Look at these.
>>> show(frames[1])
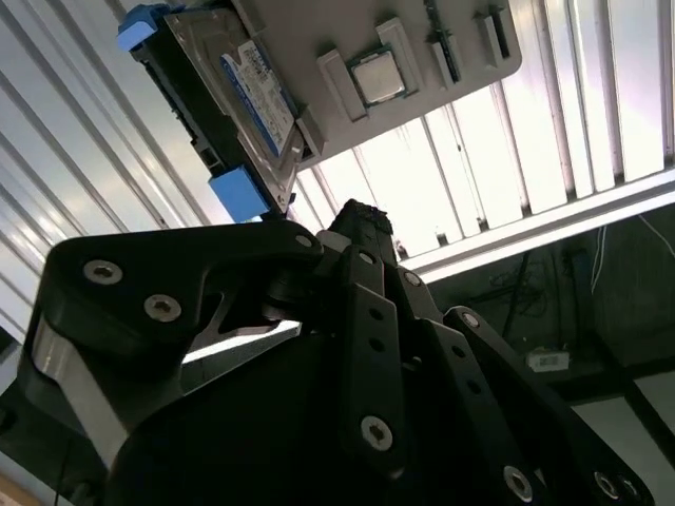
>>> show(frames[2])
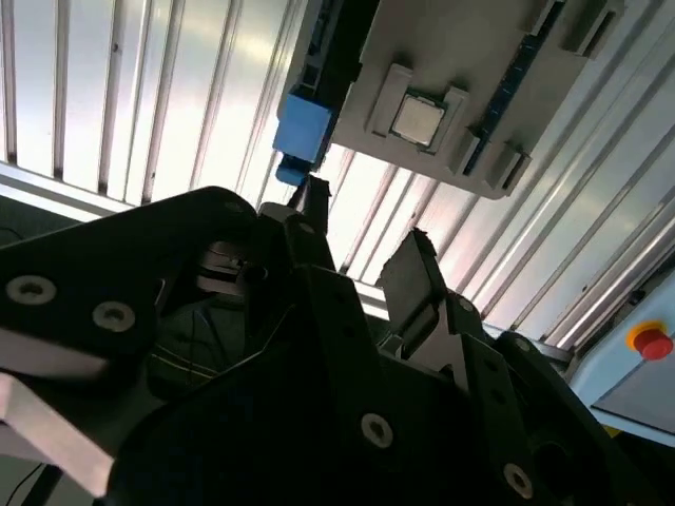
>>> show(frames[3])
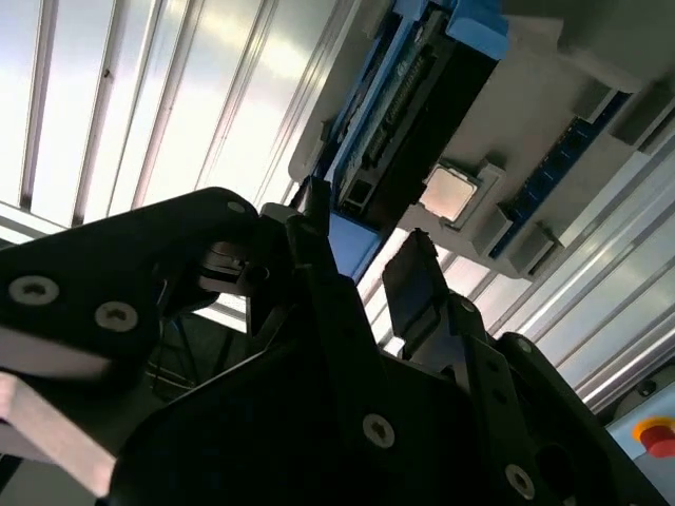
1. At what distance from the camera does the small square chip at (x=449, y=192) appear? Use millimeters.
About 291mm
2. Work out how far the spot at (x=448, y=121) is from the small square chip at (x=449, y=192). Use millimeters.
About 167mm
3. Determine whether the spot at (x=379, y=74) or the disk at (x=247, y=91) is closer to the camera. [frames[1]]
The disk at (x=247, y=91)
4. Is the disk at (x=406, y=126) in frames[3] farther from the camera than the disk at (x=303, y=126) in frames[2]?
No
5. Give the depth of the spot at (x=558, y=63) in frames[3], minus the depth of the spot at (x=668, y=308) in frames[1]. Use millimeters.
-1221mm
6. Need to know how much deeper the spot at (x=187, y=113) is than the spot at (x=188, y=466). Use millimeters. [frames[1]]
About 136mm
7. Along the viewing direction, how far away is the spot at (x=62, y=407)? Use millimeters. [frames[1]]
About 81mm
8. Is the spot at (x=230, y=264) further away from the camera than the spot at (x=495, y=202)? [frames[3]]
No
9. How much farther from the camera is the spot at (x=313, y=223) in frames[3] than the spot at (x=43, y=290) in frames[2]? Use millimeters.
52mm
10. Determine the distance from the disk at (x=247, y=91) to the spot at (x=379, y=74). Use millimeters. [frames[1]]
About 121mm
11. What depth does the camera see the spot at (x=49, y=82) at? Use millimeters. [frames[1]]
About 334mm
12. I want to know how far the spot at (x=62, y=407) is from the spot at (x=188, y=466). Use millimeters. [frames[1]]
About 43mm
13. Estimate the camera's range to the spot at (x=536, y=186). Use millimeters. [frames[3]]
About 283mm
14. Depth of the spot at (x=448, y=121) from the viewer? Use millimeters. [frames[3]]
About 129mm
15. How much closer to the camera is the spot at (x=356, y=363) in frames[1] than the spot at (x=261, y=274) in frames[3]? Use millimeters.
31mm
